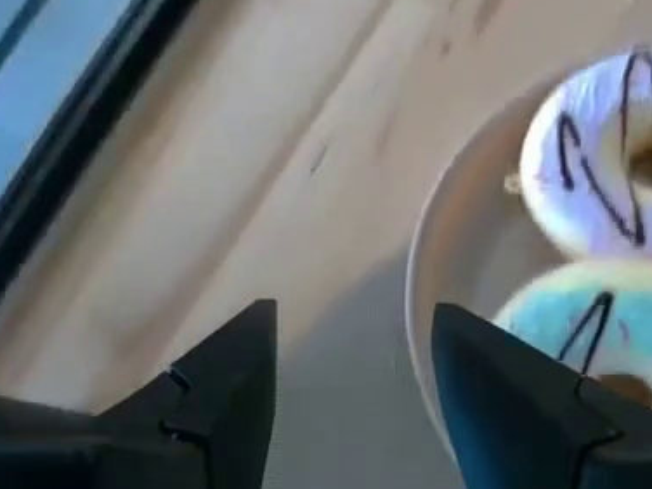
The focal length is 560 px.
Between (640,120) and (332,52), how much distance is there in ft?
0.46

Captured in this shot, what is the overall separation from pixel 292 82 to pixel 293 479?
0.583 ft

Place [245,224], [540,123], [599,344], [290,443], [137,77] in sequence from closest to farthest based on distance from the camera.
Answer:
[599,344] → [540,123] → [290,443] → [245,224] → [137,77]

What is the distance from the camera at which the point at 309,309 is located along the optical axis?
23.9 cm

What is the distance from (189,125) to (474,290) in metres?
0.16

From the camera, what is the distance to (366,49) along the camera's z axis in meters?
0.26

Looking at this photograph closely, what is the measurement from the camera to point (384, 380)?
22.2 centimetres

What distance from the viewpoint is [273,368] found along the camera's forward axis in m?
0.09

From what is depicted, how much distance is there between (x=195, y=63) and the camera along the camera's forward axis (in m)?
0.29

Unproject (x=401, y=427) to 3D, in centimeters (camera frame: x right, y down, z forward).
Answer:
(2.9, 7.0, 21.6)

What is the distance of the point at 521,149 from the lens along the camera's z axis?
20.8cm

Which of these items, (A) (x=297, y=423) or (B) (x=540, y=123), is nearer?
(B) (x=540, y=123)

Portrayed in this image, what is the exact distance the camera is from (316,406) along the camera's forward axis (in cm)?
22.8

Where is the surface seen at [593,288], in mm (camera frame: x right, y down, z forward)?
(74, 12, 156)

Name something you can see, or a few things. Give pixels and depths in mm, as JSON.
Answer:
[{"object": "green-iced donut", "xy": [651, 351], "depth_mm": 152}]

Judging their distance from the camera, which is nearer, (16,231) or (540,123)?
(540,123)

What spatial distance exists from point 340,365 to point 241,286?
0.189 ft

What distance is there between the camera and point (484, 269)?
0.21 m
